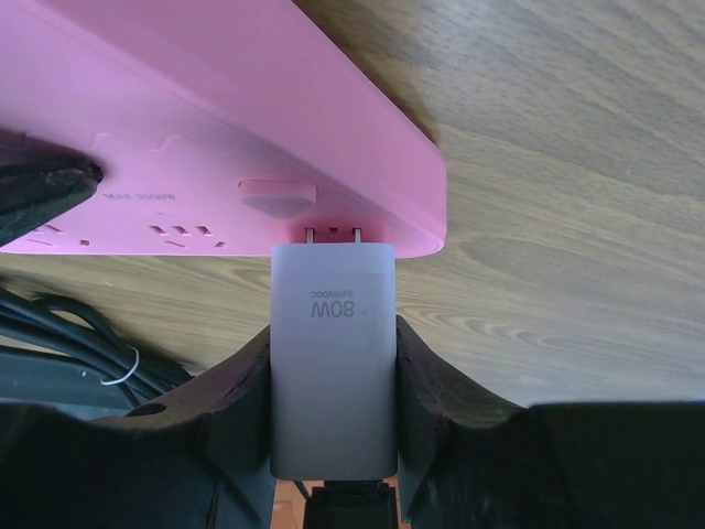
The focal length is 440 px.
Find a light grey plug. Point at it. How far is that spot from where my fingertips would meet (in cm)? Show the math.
Where the fingertips would meet: pixel (339, 324), depth ≈ 14.9 cm
Light grey plug: pixel (332, 376), depth ≈ 10.3 cm
Ahead = object depth - fingertip depth = 10.3 - 14.9 = -4.6 cm
Right of the fingertips ≈ 0.0 cm
Down from the fingertips ≈ 0.6 cm
Distance = sqrt(ahead^2 + right^2 + down^2) = sqrt((-4.6)^2 + 0.0^2 + 0.6^2) = 4.6 cm
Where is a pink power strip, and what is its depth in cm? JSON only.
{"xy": [220, 132], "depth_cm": 7.0}
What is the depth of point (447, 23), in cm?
10.6
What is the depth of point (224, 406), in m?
0.076
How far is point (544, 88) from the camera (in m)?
0.122
